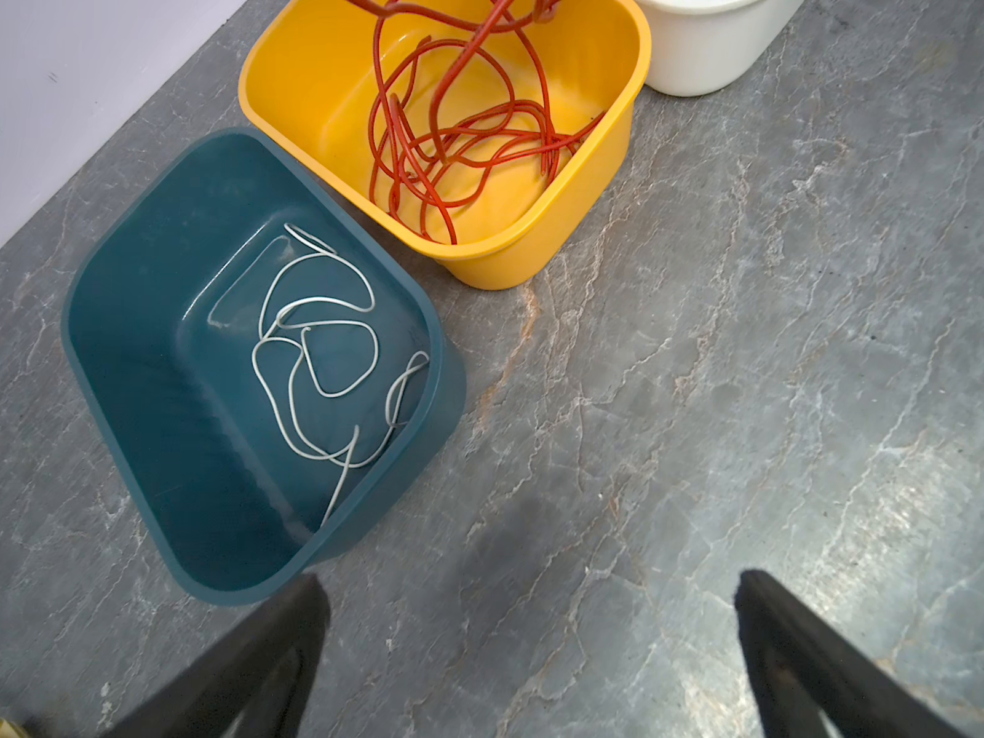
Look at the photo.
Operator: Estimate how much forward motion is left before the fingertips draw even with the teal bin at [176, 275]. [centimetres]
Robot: 23 centimetres
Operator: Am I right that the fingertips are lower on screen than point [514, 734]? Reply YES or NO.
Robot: NO
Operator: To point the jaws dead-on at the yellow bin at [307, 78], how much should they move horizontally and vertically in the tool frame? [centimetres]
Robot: 15 centimetres left, 13 centimetres up
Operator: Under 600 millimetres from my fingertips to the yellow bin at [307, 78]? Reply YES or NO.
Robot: YES
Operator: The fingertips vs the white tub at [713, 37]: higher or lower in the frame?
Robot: lower
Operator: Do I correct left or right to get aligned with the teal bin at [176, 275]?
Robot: left
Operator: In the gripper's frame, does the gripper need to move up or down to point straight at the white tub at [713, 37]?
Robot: up
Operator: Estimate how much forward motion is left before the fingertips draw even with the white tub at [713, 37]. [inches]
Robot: 8 inches
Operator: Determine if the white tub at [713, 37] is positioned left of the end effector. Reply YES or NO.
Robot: NO
